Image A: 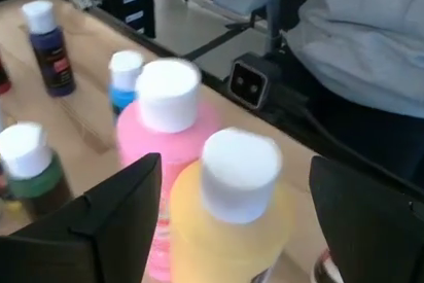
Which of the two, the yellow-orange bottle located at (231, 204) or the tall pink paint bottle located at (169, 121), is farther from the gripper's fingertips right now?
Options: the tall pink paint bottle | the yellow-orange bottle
the tall pink paint bottle
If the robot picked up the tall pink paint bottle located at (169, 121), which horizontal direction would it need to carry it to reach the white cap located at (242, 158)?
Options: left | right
right
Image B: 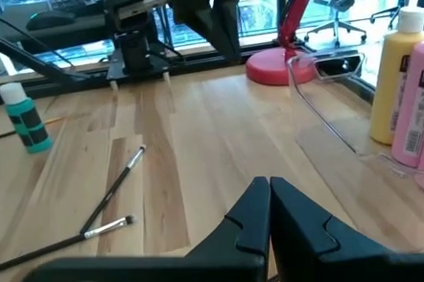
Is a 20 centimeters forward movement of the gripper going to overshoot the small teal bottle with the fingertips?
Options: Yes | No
No
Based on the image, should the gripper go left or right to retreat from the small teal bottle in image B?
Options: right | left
right
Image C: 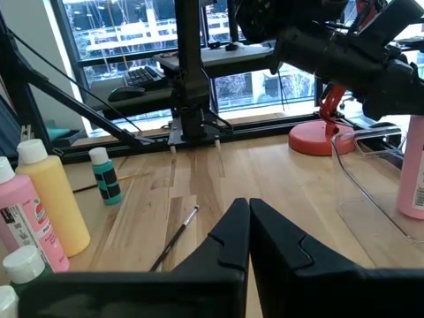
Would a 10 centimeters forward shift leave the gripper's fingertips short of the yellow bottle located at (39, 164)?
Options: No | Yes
Yes
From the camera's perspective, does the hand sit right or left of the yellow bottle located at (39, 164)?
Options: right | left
right
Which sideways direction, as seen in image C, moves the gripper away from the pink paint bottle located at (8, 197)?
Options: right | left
right
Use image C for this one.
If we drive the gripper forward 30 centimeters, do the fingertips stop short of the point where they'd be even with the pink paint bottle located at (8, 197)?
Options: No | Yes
No
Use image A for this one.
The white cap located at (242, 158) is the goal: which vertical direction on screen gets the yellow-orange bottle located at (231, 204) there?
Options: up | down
up
